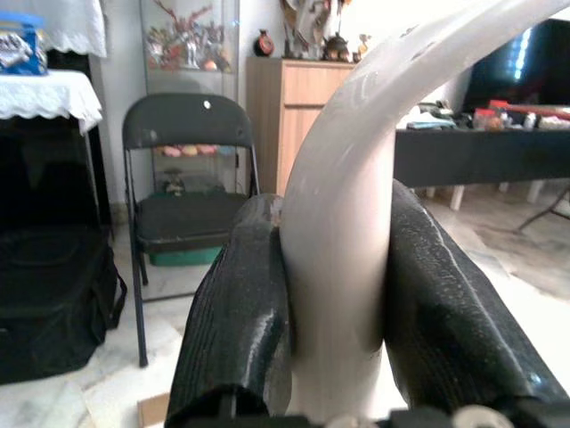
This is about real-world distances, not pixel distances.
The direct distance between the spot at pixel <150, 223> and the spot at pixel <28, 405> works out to 546 mm.
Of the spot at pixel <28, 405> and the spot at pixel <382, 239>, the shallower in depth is the spot at pixel <382, 239>.
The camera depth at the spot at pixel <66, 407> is 901 mm.
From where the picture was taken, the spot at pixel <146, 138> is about 1096 mm away.
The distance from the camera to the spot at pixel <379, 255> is 65 mm.
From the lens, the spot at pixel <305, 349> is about 71 mm away.
